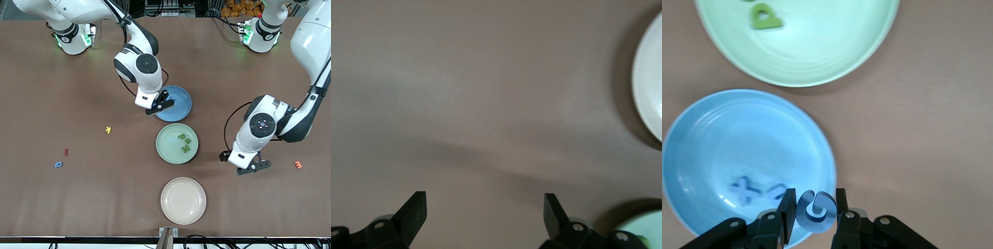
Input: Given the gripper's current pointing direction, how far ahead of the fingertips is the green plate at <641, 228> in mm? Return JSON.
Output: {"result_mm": 87}
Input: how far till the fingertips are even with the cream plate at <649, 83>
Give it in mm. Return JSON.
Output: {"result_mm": 92}
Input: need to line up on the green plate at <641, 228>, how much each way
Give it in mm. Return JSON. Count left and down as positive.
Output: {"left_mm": -195, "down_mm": 77}
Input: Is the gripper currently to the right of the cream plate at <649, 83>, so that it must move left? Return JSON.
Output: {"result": false}
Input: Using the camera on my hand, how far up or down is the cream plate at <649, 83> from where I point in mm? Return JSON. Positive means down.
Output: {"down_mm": -108}
